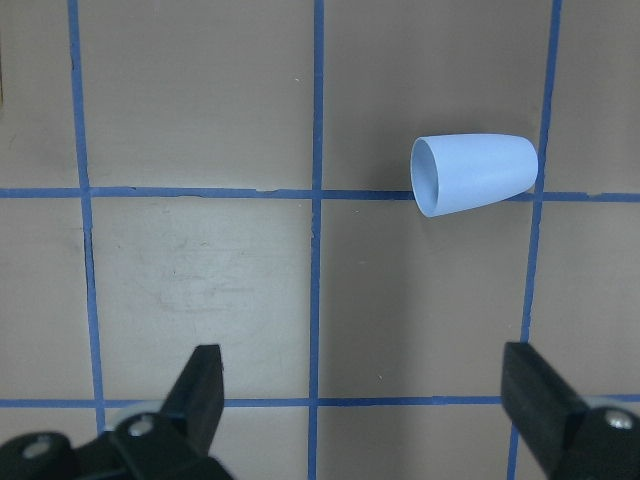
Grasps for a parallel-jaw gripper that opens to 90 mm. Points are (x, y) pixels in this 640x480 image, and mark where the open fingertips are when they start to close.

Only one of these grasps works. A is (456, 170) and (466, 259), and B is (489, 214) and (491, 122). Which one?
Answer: B

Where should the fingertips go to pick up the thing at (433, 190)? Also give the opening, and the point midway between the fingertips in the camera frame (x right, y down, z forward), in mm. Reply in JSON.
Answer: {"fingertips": [[471, 123], [479, 216]], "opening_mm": 89, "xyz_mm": [143, -66, 454]}

